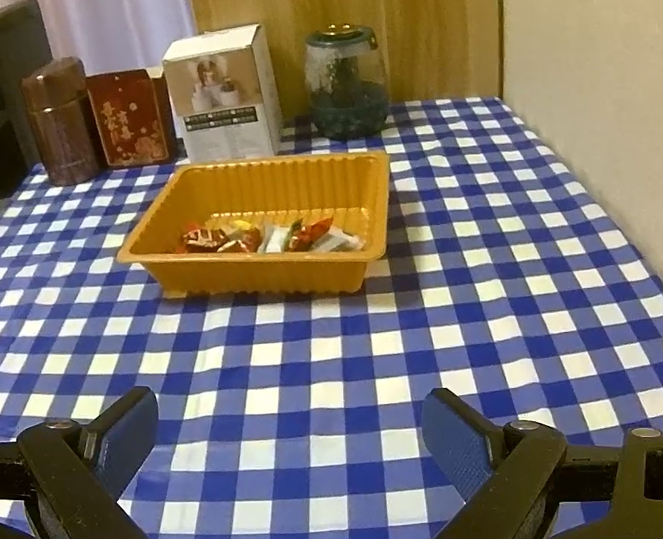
Measured from the camera, the farther of point <99, 438> and point <202, 386> is point <202, 386>.
Between point <99, 438> and point <213, 362>, the distance is 40.6 centimetres.
Weighing point <276, 320> against point <286, 68> for camera distance, the nearer is point <276, 320>.
In this image, the depth of point <213, 362> is roughly 48.6 centimetres.
The estimated depth of point <345, 371> from the camera is 46.0 centimetres.
